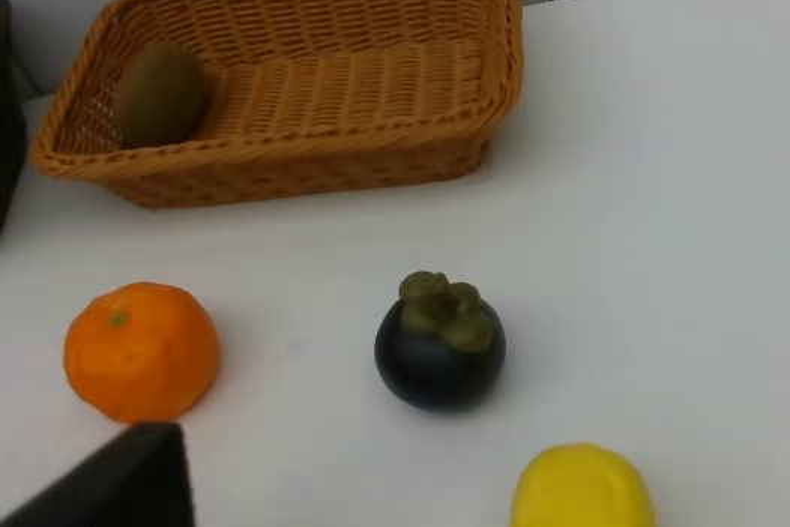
If one arm comes in from the left edge of the photo and another from the right, which arm is nearer to the orange at <141, 350>, right or left? Answer in JSON. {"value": "left"}
If the orange at <141, 350> were moved to the other side of the mangosteen, which way would it travel in the picture, left or right? Answer in JSON. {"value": "right"}
